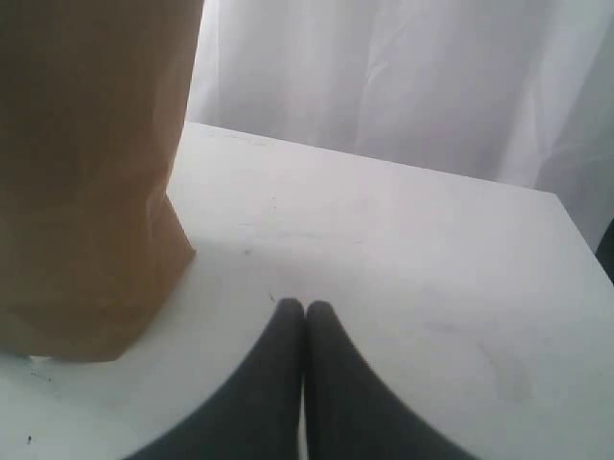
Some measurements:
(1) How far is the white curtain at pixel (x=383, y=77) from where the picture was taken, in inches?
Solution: Approx. 29.6 inches
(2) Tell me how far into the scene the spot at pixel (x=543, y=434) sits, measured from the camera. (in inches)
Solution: Approx. 13.0 inches
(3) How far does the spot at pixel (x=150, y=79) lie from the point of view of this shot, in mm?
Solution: Approx. 271 millimetres
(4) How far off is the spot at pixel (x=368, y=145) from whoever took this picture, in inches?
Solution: Approx. 32.0 inches
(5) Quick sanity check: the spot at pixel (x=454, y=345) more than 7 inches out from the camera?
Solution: Yes
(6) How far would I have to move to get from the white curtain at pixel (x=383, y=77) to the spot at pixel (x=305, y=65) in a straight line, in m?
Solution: Approx. 0.126 metres
